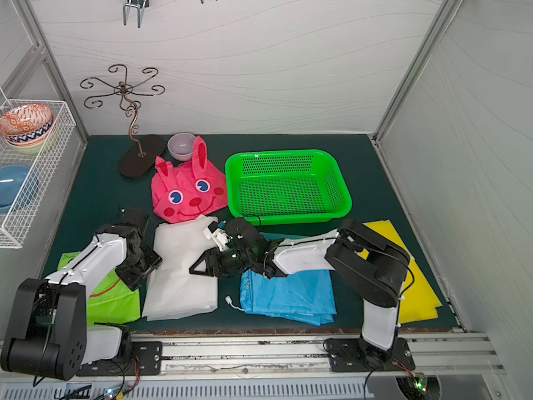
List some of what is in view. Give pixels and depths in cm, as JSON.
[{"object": "green plastic basket", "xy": [286, 185], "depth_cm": 108.8}, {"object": "pink bunny raincoat", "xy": [183, 188], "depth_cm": 105.4}, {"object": "blue bowl", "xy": [5, 188], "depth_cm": 67.7}, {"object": "brown metal jewelry stand", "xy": [145, 151], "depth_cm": 116.3}, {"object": "small purple bowl", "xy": [180, 143], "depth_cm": 114.5}, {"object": "aluminium base rail", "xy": [189, 358], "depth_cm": 76.8}]
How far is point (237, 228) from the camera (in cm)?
71.3
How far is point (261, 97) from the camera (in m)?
1.147
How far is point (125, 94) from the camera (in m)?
0.920
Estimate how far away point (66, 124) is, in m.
0.785
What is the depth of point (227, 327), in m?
0.798
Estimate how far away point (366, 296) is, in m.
0.512
